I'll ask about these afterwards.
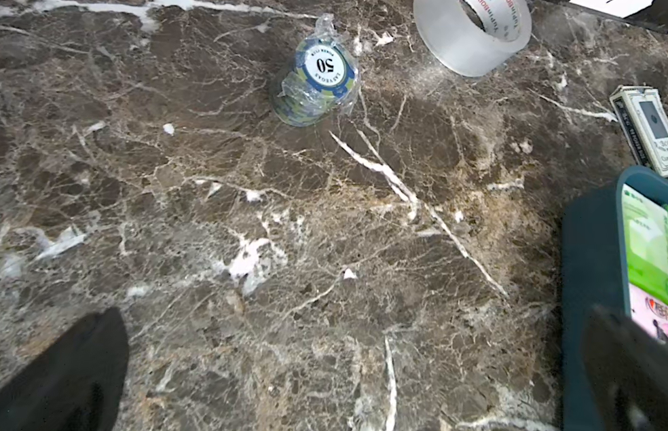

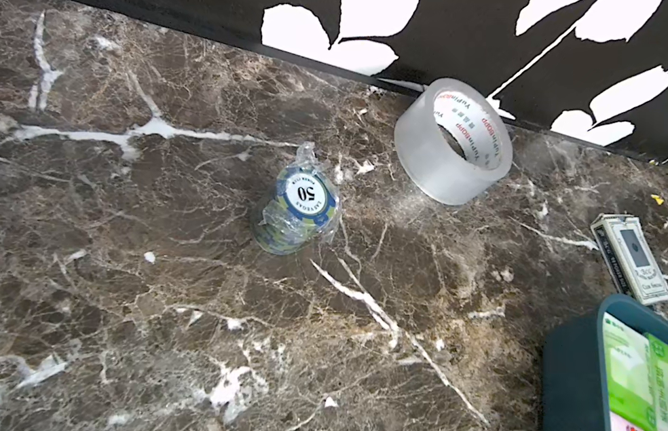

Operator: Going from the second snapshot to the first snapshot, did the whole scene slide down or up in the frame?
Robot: Up.
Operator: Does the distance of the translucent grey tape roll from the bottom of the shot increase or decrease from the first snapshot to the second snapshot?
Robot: Decrease.
